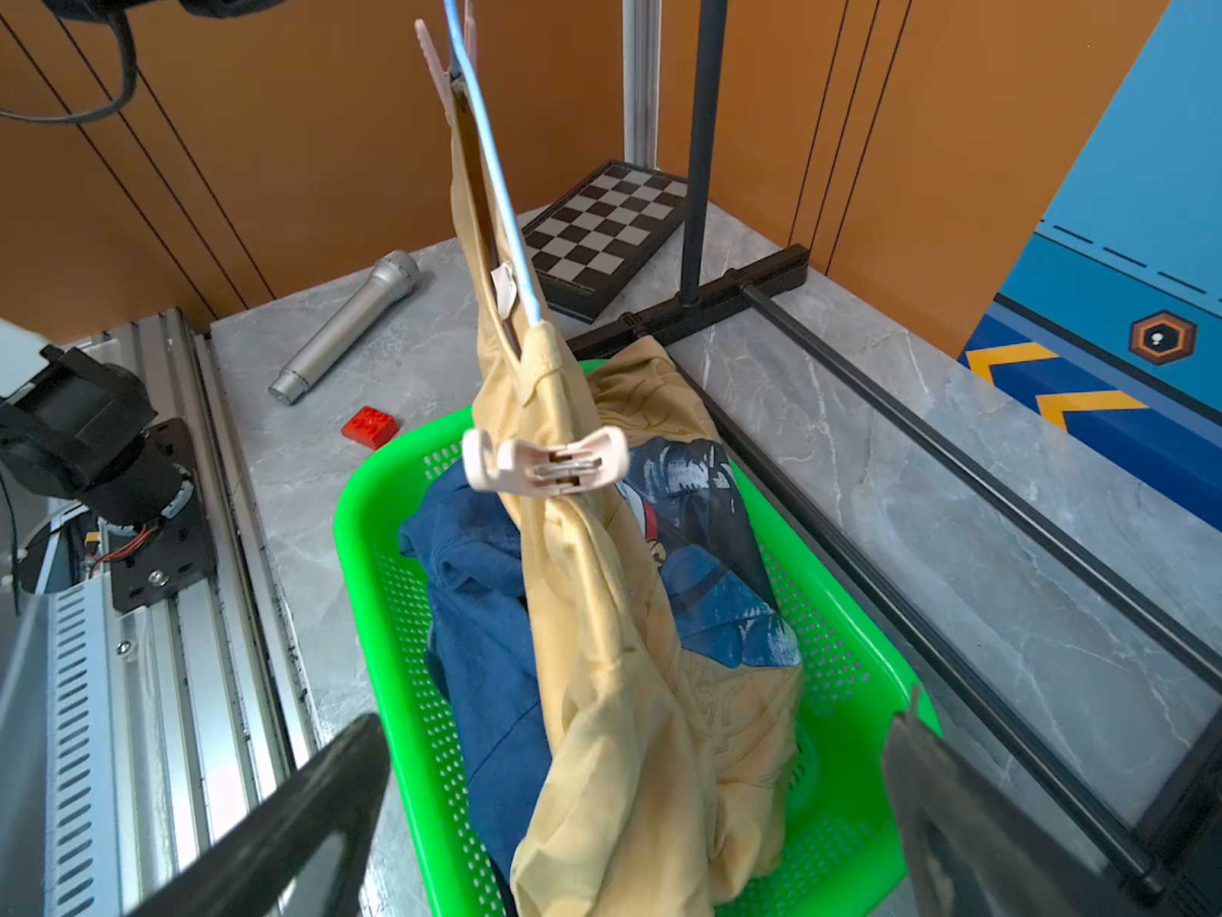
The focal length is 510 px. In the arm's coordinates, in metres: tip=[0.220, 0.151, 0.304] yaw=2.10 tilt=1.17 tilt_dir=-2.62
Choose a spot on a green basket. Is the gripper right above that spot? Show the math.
Green basket: pixel (842, 870)
Going straight down, the gripper lands at: (633, 818)
Offset right in the image ~ 0.101 m
Offset up in the image ~ -0.006 m
Image right, in the arm's axes = (cos(yaw), sin(yaw)) = (cos(2.10), sin(2.10)) = (-0.505, 0.863)
Image up, in the arm's axes = (-sin(yaw), cos(yaw)) = (-0.863, -0.505)
Move = offset right * image right + offset up * image up = 0.101 * (-0.505, 0.863) + (-0.006) * (-0.863, -0.505) = (-0.046, 0.090) m
Target = tip + move = (0.220, 0.151) + (-0.046, 0.090) = (0.174, 0.241) m
Length of the move = sqrt((-0.046)**2 + 0.090**2) = 0.101 m
Lined up (within 0.02 m)? 0.101 >= 0.02, so no
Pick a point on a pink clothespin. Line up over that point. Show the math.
Pink clothespin: pixel (582, 466)
Going straight down, the gripper lands at: (633, 818)
Offset right in the image ~ -0.017 m
Offset up in the image ~ 0.070 m
Image right, in the arm's axes = (cos(yaw), sin(yaw)) = (cos(2.10), sin(2.10)) = (-0.505, 0.863)
Image up, in the arm's axes = (-sin(yaw), cos(yaw)) = (-0.863, -0.505)
Move = offset right * image right + offset up * image up = -0.017 * (-0.505, 0.863) + 0.070 * (-0.863, -0.505) = (-0.052, -0.050) m
Target = tip + move = (0.220, 0.151) + (-0.052, -0.050) = (0.168, 0.101) m
Length of the move = sqrt((-0.052)**2 + (-0.050)**2) = 0.072 m
Lined up before moving (within 0.02 m)? 0.072 >= 0.02, so no
